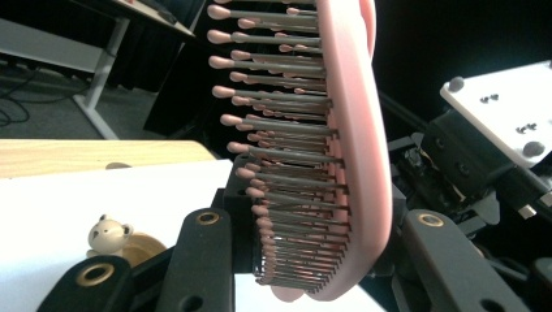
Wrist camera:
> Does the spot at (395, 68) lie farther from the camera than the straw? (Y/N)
I can't answer that: there isn't a straw in the photo.
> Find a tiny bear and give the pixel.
(108, 235)
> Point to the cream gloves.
The camera can't see the cream gloves from here.
